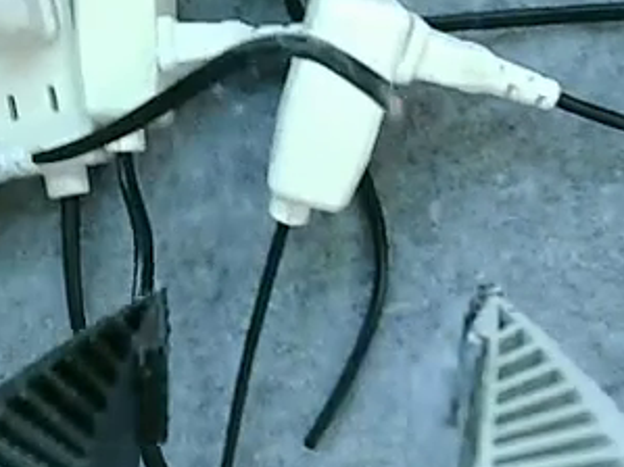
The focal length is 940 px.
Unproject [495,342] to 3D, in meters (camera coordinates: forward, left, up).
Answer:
(0.121, -0.023, -0.014)

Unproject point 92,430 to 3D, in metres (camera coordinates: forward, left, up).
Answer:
(0.104, 0.024, -0.022)

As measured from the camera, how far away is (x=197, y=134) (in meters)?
0.25

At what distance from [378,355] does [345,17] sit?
95 millimetres

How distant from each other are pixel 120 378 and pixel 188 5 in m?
0.15

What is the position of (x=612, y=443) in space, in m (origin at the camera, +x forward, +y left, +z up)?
(0.103, -0.031, -0.022)

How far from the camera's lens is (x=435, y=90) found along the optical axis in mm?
242

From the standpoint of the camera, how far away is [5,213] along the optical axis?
260mm

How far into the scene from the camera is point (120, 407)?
0.371 feet

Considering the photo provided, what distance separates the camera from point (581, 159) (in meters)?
0.24

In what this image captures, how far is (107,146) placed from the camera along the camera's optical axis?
0.23m

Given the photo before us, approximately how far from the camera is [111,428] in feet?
0.36

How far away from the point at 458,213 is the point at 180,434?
0.317 ft

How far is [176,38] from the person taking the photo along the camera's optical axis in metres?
0.22

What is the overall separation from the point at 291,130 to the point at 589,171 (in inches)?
3.17

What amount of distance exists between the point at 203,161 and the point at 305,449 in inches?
3.23

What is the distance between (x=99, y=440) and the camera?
0.10 metres

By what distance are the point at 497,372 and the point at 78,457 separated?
0.05m
